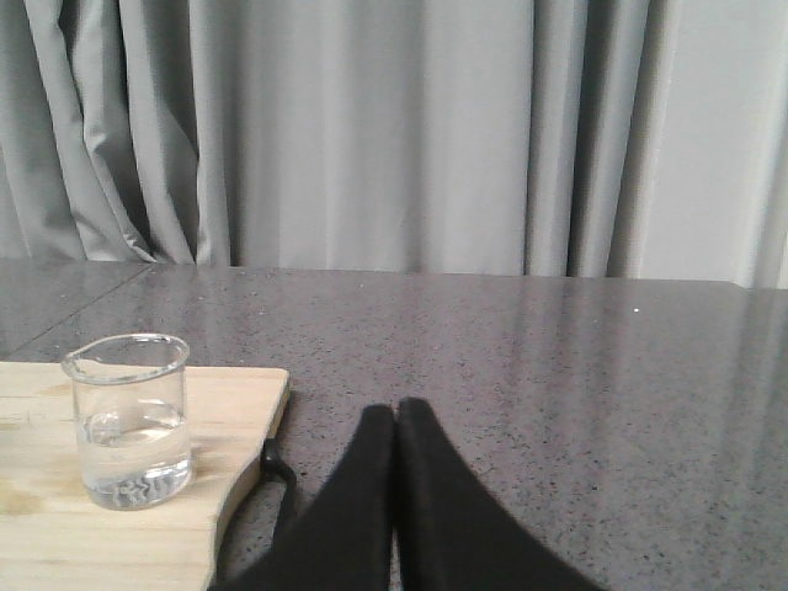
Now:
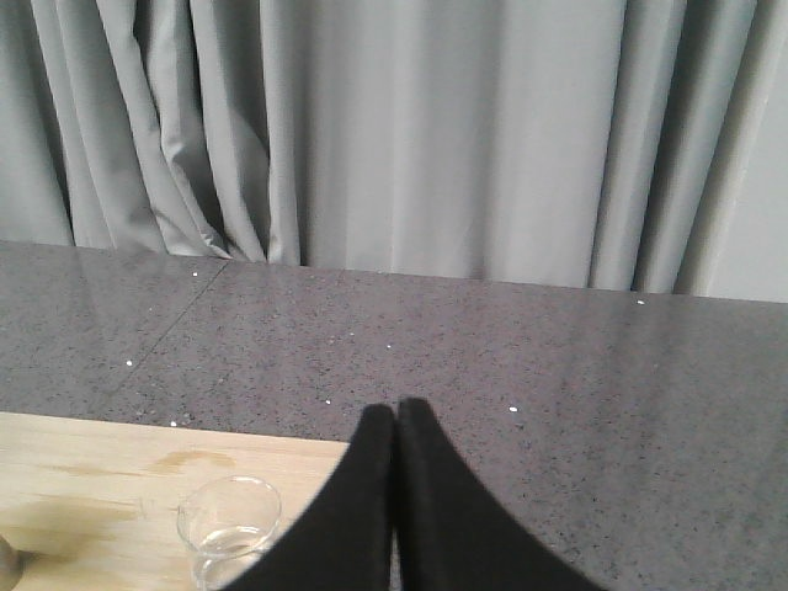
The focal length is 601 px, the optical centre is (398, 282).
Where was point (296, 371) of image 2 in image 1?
[221, 334]
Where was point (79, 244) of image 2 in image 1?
out of view
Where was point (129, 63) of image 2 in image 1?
[53, 52]
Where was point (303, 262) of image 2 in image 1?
[233, 263]
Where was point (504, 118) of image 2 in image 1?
[431, 108]
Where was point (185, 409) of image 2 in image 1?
hidden
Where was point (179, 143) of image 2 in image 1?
[102, 133]
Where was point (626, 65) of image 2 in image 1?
[540, 55]
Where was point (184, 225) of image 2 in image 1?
[105, 226]
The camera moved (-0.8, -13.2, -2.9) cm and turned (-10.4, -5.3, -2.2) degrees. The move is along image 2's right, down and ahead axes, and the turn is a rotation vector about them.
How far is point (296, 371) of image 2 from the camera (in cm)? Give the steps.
Match in image 1: (221, 334)
Lens distortion: small
Without the rotation = (221, 334) rotated by (10.4, 5.3, 2.2) degrees = (280, 219)
Parallax in y = 219 − 371 = -152 px
Pixels from centre = 219 − 282 = -63 px
Depth = (focal length × move down − pixels from centre × move ahead) ÷ parallax = (601 × (-13.2) − (-63) × (-2.9)) ÷ (-152) = (-7933.2 − 182.7) ÷ (-152) = -8115.9 ÷ (-152) = 53.4 cm
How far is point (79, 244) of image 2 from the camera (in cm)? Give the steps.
Match in image 1: out of view, so can't triangulate
Depth ≈ 76.1 cm
